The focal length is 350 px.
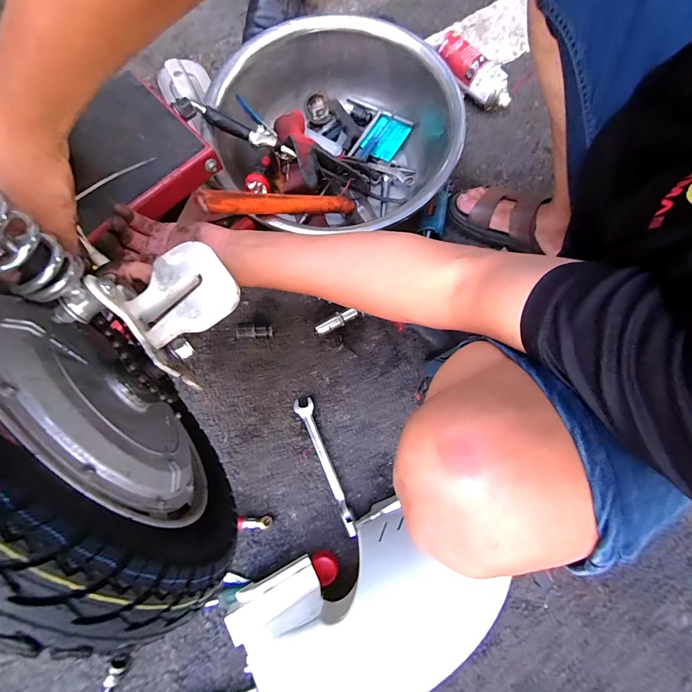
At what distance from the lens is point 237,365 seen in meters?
0.618

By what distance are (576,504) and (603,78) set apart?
435 mm

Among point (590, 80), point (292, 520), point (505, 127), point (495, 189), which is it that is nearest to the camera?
point (590, 80)

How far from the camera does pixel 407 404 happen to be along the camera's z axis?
60.4 cm

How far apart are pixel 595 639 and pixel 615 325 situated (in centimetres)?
59.9

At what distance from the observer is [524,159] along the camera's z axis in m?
0.712

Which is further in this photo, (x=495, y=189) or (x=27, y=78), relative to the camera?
(x=495, y=189)

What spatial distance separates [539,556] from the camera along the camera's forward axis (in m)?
0.187

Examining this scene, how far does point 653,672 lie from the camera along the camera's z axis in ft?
1.651

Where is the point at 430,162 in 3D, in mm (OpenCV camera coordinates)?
(161, -351, 672)

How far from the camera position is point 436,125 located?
0.664m

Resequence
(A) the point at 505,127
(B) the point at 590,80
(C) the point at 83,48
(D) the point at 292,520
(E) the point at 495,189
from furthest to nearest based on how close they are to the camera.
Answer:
(A) the point at 505,127, (E) the point at 495,189, (D) the point at 292,520, (B) the point at 590,80, (C) the point at 83,48

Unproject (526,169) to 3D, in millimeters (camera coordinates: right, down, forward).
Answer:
(364, -355, 708)

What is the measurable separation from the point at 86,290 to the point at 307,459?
41.6 cm

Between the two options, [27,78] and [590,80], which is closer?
[27,78]

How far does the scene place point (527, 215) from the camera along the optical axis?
0.601 meters

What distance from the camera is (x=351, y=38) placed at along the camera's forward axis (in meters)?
0.645

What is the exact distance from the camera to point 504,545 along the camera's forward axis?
18.0cm

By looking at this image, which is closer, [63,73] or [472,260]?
[63,73]

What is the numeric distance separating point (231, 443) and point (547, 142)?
839 millimetres

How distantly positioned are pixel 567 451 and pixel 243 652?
575 mm

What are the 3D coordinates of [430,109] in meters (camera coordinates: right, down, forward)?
(0.160, -0.450, 0.669)

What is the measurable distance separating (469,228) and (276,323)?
397 mm
